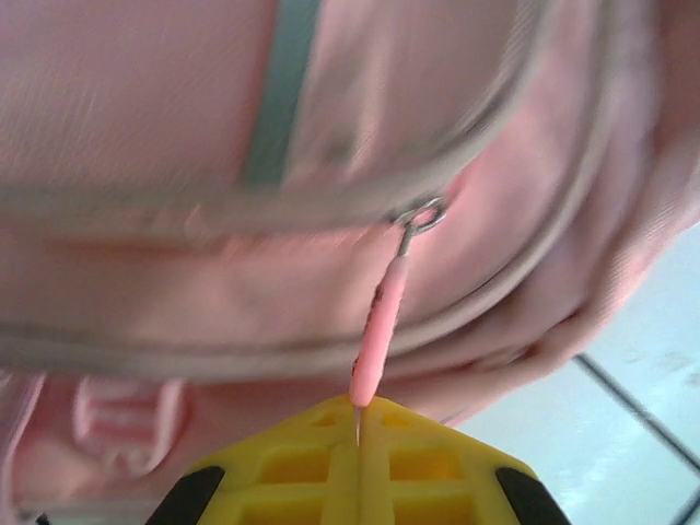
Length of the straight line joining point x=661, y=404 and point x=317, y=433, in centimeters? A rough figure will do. ~17 centimeters
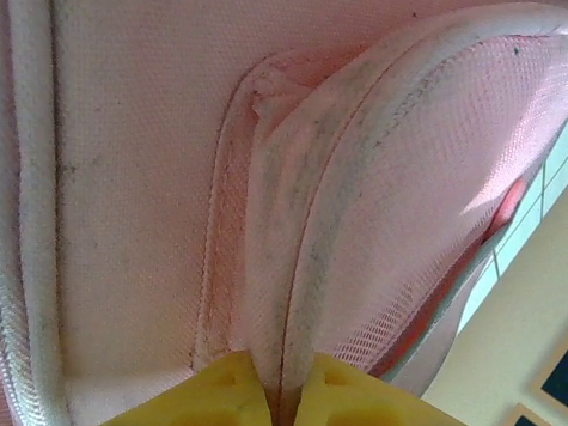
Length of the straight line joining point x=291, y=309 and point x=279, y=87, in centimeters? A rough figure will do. ~4 centimeters
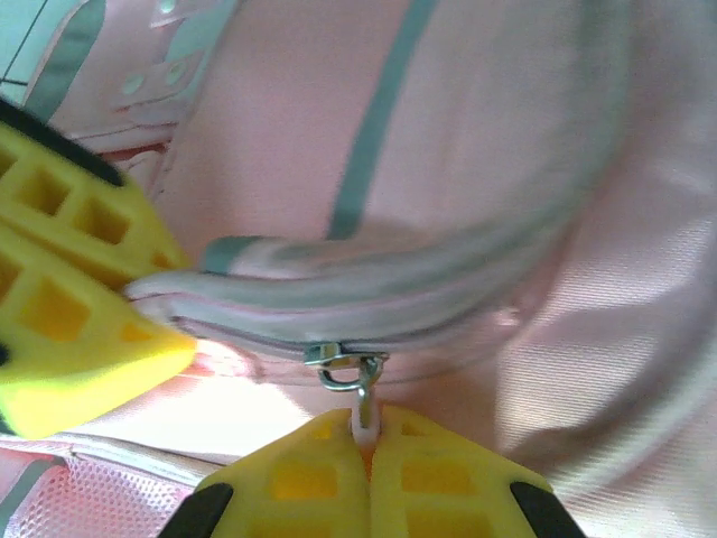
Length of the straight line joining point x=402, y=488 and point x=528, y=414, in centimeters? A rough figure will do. ~3 centimeters
